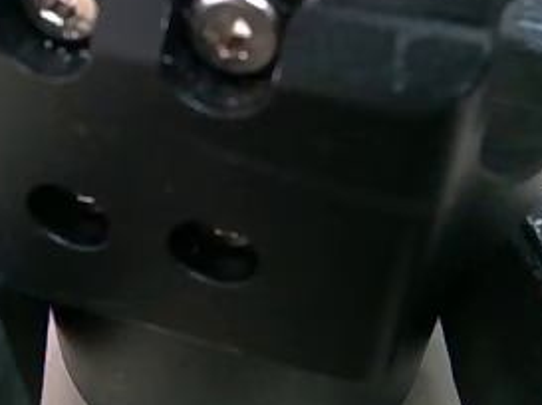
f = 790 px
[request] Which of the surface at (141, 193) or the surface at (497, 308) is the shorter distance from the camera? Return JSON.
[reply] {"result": "surface at (141, 193)"}
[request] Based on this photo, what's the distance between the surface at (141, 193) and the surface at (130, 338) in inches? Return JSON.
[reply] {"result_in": 1.0}
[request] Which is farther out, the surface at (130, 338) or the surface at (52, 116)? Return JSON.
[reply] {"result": "surface at (130, 338)"}
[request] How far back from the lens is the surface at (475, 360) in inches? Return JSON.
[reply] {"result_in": 3.1}
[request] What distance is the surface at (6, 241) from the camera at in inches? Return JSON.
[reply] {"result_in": 2.3}
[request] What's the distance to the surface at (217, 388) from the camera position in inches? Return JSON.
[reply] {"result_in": 3.0}
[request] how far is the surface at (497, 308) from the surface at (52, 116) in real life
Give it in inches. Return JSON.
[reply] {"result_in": 1.8}
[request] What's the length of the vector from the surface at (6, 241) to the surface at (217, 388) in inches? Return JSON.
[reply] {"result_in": 1.1}
